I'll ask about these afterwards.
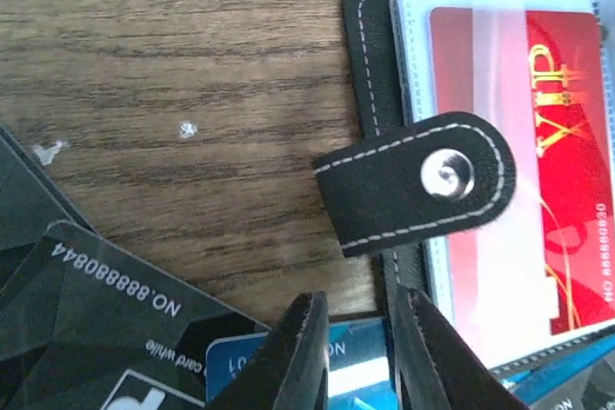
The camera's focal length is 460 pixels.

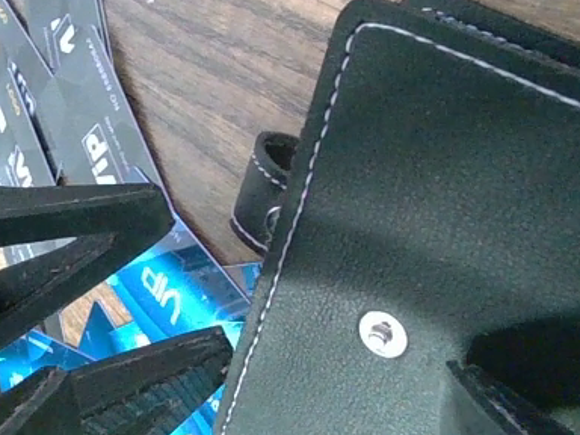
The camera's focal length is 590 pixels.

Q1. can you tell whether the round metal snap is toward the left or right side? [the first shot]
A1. right

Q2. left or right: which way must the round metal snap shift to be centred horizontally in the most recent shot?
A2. left

